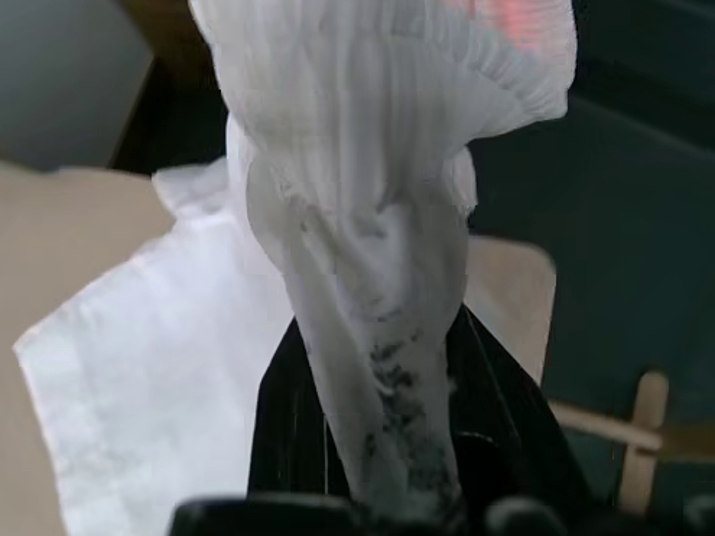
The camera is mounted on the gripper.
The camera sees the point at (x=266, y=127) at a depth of 0.07 metres.
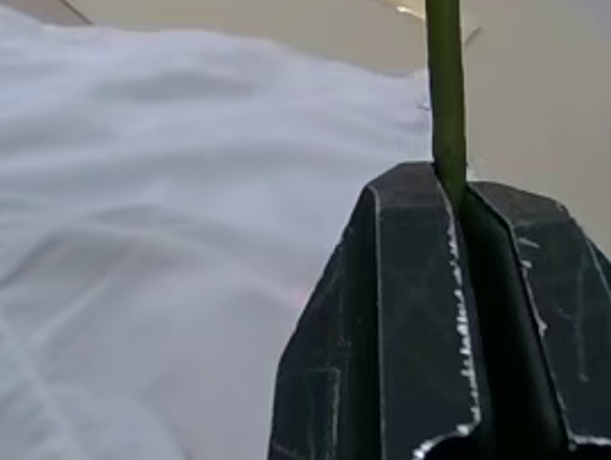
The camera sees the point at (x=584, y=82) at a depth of 0.63 metres.
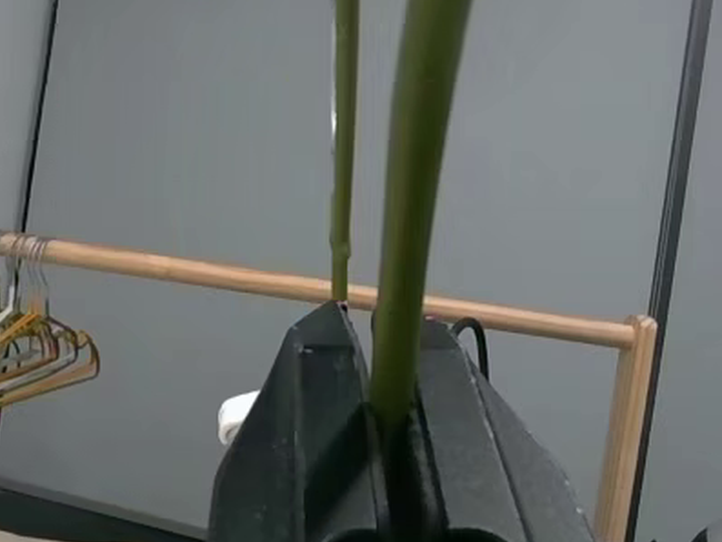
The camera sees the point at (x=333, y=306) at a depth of 0.09 metres.
